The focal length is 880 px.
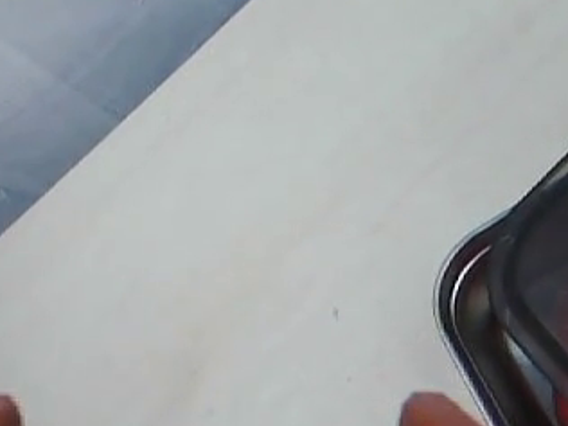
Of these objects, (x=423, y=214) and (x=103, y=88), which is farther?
(x=103, y=88)

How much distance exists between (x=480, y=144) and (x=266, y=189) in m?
0.14

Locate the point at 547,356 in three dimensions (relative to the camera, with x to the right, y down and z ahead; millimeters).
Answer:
(108, 60, 379)

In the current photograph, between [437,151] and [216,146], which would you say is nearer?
[437,151]

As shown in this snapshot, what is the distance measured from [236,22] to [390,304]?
252mm

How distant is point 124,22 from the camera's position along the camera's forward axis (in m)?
0.68

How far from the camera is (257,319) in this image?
0.53 metres

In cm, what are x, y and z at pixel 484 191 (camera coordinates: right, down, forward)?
(10.9, -1.2, 49.8)

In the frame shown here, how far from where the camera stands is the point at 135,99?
742mm

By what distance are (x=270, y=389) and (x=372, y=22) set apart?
243 millimetres

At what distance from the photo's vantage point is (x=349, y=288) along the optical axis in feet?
1.68

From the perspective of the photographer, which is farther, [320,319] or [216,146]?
[216,146]

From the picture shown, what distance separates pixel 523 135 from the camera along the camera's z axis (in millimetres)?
501

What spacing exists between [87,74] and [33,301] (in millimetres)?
190

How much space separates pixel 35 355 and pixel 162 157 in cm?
16.5

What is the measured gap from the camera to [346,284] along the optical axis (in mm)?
514

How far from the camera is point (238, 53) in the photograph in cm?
62.4

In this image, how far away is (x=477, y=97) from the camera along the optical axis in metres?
0.52

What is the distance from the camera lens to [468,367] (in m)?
0.39

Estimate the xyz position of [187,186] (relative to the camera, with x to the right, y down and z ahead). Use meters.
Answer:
(-0.066, -0.018, 0.599)

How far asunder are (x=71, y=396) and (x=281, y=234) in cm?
17.9

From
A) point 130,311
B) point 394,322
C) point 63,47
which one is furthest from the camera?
point 63,47

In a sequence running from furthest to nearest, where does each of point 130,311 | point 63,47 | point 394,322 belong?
point 63,47 → point 130,311 → point 394,322
